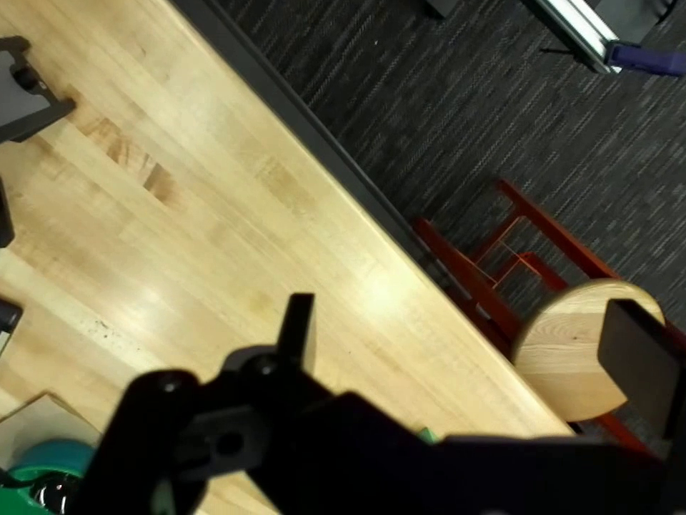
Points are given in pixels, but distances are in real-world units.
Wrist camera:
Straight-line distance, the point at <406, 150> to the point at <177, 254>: 108.4 centimeters.
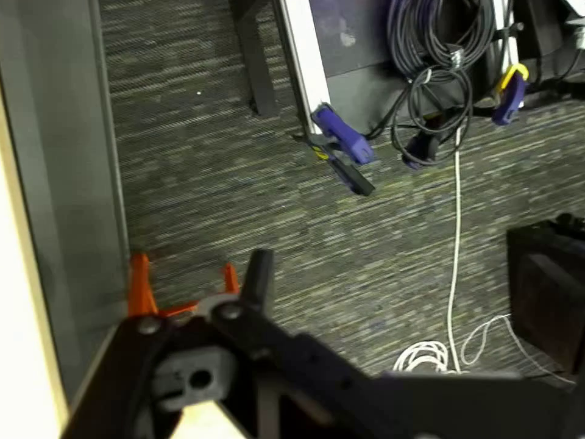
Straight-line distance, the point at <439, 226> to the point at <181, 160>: 95.0 centimeters.
